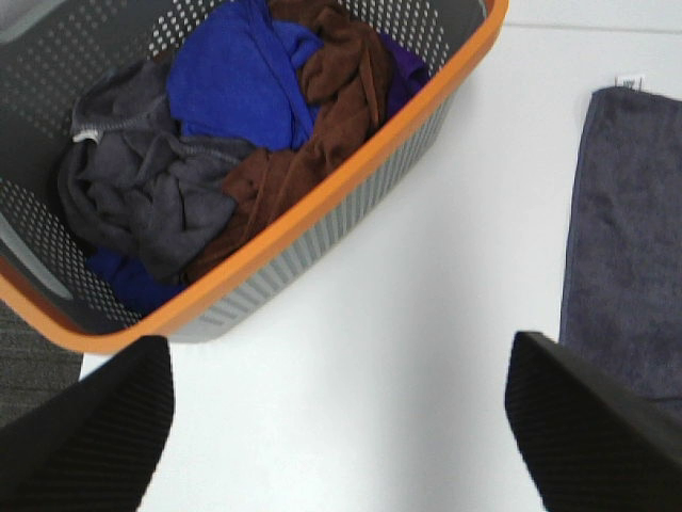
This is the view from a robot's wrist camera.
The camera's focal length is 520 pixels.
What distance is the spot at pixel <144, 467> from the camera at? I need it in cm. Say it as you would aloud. ten centimetres
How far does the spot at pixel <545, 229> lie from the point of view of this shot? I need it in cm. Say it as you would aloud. fifty centimetres
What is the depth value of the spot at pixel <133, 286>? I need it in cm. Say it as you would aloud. forty-four centimetres
